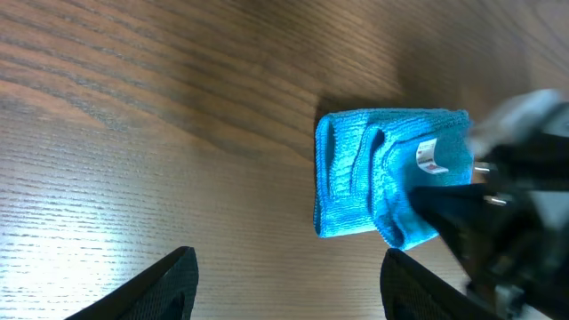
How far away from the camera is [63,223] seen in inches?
7.05

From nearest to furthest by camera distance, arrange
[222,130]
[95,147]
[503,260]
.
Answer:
1. [503,260]
2. [95,147]
3. [222,130]

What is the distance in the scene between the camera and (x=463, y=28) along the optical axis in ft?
0.99

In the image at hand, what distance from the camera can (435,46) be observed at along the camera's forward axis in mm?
290

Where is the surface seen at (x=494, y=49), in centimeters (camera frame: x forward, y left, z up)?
(32.7, -23.8, 12.8)

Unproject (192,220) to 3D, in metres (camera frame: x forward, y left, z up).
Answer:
(0.212, 0.069, -0.044)

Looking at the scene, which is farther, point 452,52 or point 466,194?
point 452,52

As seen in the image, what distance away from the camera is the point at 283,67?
0.23m

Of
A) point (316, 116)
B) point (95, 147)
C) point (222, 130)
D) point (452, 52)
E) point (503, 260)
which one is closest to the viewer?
point (503, 260)

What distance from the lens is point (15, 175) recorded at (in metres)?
0.17

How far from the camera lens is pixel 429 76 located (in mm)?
291

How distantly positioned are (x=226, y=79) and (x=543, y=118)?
0.18 metres

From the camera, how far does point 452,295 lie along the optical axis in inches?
2.48

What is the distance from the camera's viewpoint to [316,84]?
23.9 centimetres

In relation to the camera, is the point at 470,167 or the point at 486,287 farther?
the point at 470,167

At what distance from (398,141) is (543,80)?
30.5 centimetres

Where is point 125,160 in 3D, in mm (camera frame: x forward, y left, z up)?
(189, 106, 0)

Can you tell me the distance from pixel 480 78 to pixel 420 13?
0.370 feet

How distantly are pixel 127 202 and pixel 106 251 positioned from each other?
1.39 inches

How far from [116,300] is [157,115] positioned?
15.5 cm

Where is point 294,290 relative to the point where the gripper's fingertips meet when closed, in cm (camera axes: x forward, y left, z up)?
(16.2, -0.8, -8.2)

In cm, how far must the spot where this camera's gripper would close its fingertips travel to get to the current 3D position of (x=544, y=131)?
13.6

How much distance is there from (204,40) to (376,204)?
0.18 m

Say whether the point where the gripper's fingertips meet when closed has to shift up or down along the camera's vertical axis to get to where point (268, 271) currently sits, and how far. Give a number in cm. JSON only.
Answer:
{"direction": "down", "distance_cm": 6.0}

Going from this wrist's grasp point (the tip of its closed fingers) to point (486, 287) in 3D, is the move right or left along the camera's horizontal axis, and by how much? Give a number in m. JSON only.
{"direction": "right", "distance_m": 0.111}

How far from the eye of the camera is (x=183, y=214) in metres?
0.21

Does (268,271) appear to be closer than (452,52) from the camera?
Yes
